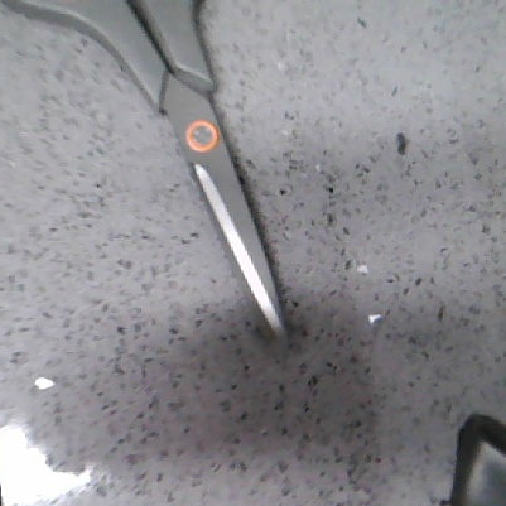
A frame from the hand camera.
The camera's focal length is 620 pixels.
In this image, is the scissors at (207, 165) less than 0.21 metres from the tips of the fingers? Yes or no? Yes.
